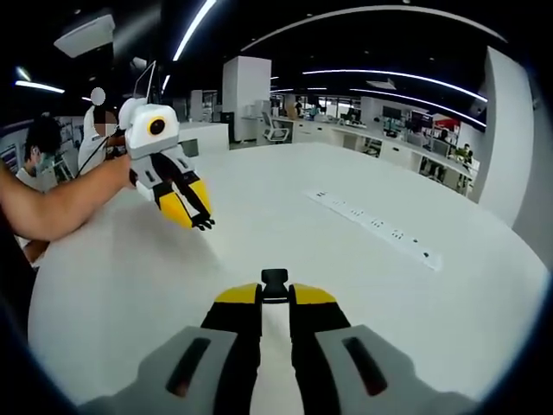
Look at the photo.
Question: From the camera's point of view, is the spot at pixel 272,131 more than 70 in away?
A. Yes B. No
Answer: A. Yes

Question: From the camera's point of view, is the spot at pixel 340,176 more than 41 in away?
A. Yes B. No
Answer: B. No

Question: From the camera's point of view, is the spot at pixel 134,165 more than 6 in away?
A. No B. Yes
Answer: B. Yes

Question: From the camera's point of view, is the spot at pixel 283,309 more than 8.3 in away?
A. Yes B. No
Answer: B. No

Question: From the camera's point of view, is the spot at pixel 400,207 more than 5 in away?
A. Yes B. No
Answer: A. Yes

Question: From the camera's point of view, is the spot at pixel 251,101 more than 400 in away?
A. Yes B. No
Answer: B. No

